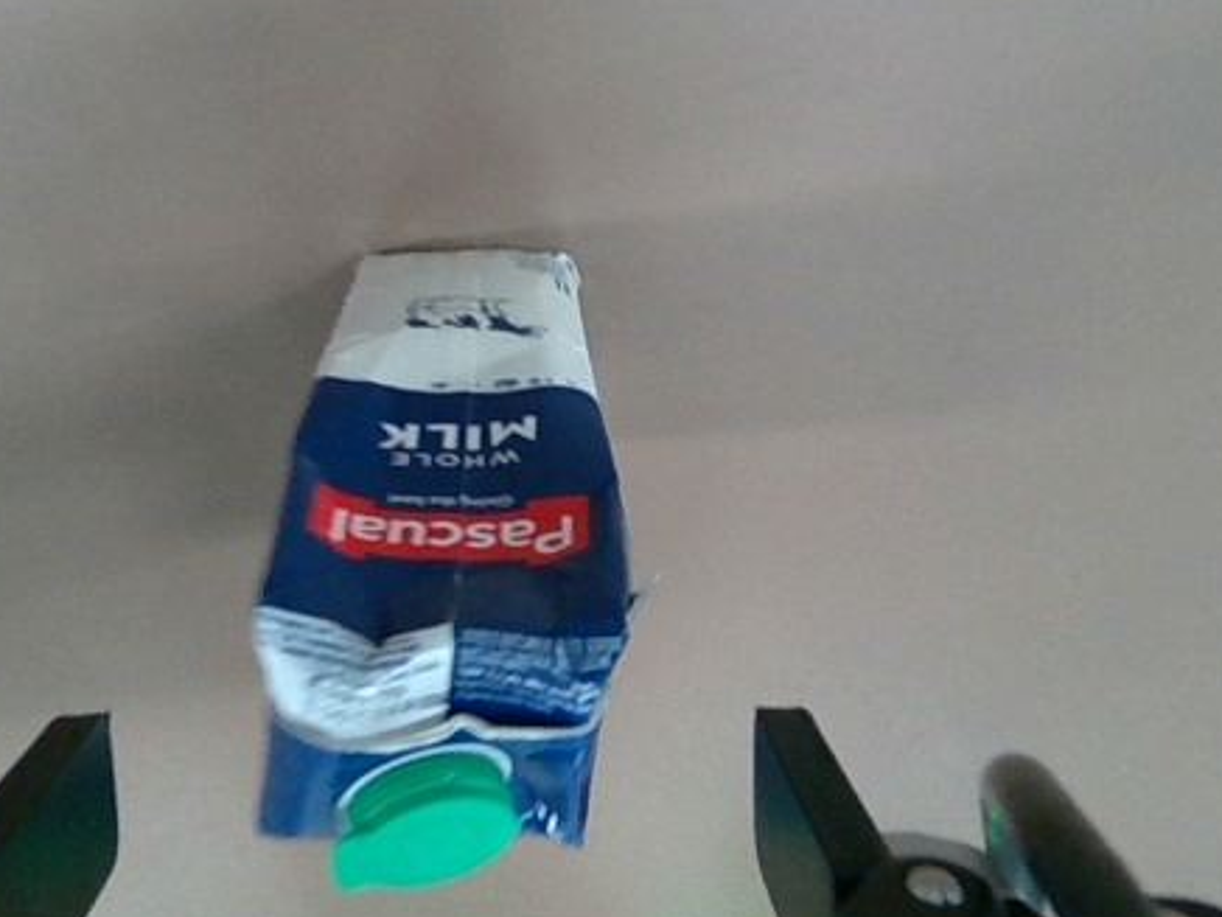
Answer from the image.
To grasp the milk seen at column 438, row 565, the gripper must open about 63 millimeters.
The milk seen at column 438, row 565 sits 189 millimeters from the camera.
